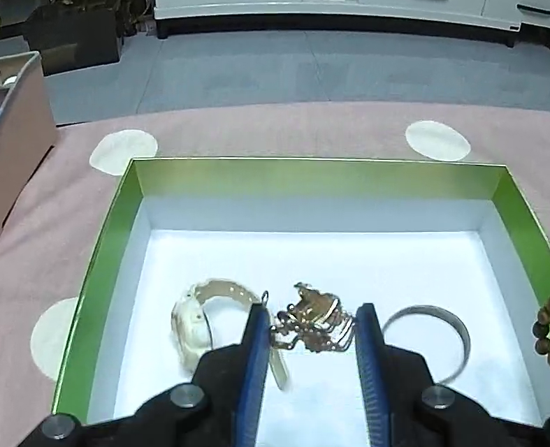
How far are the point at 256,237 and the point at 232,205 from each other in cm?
3.4

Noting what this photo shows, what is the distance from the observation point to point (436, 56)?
5.339ft

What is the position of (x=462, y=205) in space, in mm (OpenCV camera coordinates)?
(147, -13, 314)

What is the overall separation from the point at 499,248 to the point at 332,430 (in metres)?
0.183

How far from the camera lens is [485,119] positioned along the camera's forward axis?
0.461 m

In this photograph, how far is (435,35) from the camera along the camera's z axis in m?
1.773

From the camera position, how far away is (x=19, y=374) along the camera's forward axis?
244 mm

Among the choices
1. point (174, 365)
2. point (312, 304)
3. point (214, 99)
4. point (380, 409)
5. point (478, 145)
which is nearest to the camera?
point (380, 409)

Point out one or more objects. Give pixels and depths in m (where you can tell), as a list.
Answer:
- silver bangle (440, 330)
- cream watch (199, 316): 0.236 m
- green-rimmed box (541, 239): 0.238 m
- gold trinket (311, 316): 0.124 m

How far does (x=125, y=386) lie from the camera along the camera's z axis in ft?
0.801

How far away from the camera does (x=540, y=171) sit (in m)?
0.398

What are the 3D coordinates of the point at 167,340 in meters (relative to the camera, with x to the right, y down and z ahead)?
(-0.071, 0.077, 0.269)

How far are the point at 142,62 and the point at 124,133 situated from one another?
1.253 m

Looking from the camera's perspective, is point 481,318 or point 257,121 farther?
point 257,121

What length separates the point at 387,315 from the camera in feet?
0.931

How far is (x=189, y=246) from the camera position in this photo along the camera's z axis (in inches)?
12.76

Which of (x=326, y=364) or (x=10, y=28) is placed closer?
(x=326, y=364)

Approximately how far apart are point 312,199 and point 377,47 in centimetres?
155.4
